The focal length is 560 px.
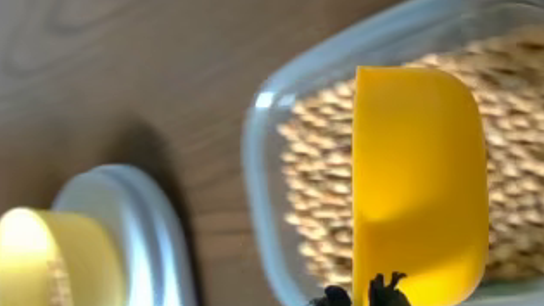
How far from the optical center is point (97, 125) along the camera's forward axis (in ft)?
1.623

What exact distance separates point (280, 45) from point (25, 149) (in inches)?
14.32

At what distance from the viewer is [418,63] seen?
21.4 cm

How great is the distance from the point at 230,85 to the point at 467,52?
19.9 centimetres

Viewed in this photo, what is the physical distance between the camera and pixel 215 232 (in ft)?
1.280

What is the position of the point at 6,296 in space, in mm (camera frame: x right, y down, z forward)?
(-190, 104, 435)

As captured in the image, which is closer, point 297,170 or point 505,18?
point 505,18

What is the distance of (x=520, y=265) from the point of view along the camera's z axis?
19.2 centimetres

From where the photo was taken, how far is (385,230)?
0.110 metres

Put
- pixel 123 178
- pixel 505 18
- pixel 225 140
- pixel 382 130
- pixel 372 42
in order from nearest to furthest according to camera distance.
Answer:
pixel 382 130, pixel 505 18, pixel 372 42, pixel 225 140, pixel 123 178

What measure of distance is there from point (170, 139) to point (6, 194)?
0.986 feet

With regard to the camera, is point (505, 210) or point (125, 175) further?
point (125, 175)

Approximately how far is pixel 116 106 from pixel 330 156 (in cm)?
27.7

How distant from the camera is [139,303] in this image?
0.395 metres

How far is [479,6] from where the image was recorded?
18.1cm

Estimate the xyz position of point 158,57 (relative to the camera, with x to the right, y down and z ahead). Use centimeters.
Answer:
(-8.3, -7.1, 43.1)

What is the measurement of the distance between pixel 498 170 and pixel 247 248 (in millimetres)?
201

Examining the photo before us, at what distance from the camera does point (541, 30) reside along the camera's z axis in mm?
185

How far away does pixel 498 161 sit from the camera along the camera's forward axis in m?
0.201

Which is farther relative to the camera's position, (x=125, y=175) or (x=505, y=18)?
(x=125, y=175)

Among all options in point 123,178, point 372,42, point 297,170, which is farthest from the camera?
point 123,178

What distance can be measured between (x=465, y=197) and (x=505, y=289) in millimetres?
92

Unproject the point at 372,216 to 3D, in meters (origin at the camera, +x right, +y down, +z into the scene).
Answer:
(0.020, 0.013, 0.111)
